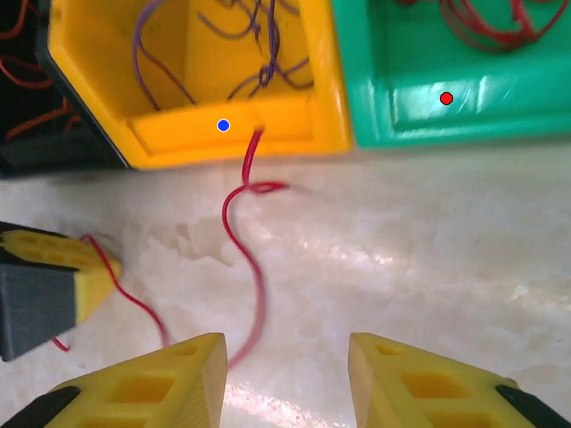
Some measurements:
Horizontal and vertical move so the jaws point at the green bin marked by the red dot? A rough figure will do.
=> Move the gripper 2 inches to the right and 2 inches up.
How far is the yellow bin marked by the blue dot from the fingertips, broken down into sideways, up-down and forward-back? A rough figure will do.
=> Estimate: 1 inch to the left, 2 inches up and 4 inches forward.
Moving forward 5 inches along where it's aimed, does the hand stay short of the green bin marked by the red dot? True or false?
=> false
